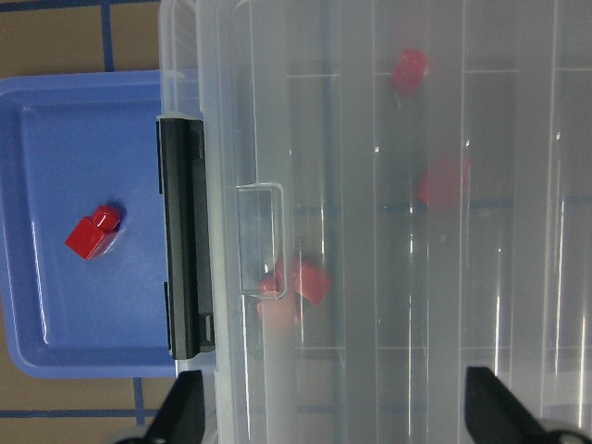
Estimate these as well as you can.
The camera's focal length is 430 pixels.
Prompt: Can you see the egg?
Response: nope

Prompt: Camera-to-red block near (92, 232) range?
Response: roughly 45.9cm

